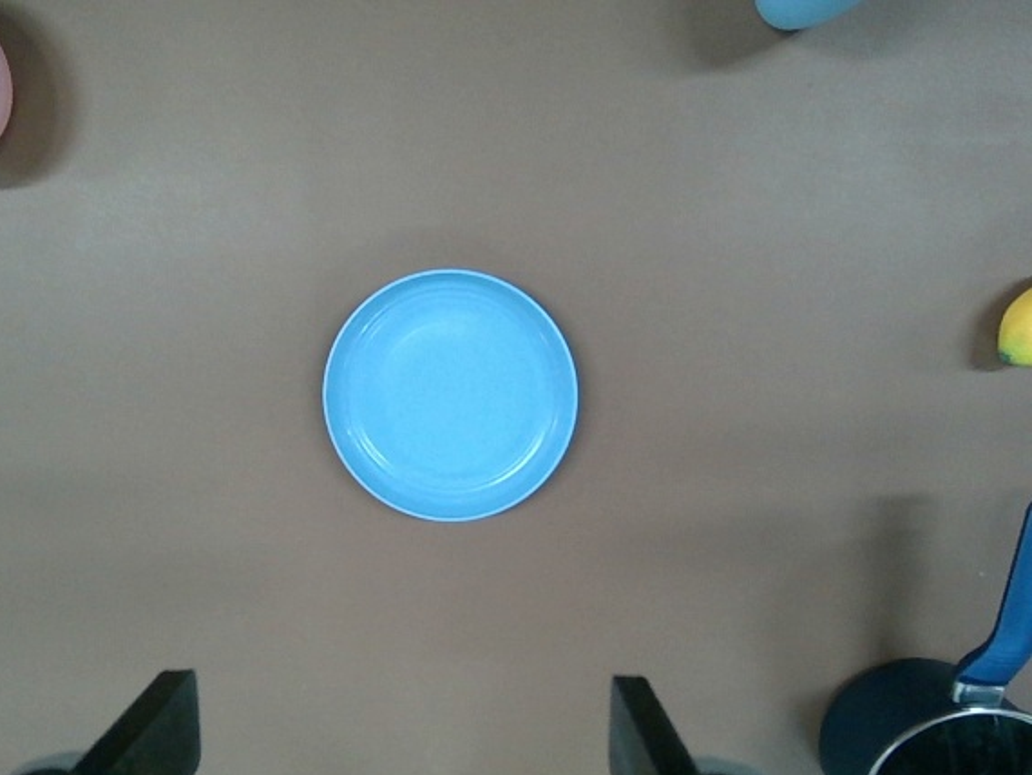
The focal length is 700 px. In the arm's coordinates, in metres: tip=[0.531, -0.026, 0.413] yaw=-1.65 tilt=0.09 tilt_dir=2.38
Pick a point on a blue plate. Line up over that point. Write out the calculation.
Blue plate: pixel (448, 395)
Where the gripper would land: (468, 415)
Offset right in the picture: about -0.017 m
Offset up in the picture: about 0.016 m
Picture right, in the arm's axes = (cos(yaw), sin(yaw)) = (cos(-1.65), sin(-1.65)) = (-0.079, -0.997)
Picture up, in the arm's axes = (-sin(yaw), cos(yaw)) = (0.997, -0.079)
Move = offset right * picture right + offset up * picture up = -0.017 * (-0.079, -0.997) + 0.016 * (0.997, -0.079) = (0.017, 0.016) m
Goal = tip + move = (0.531, -0.026) + (0.017, 0.016) = (0.548, -0.010) m
Length of the move = sqrt(0.017^2 + 0.016^2) = 0.023 m
Lined up already (within 0.02 m)? 0.023 >= 0.02, so no
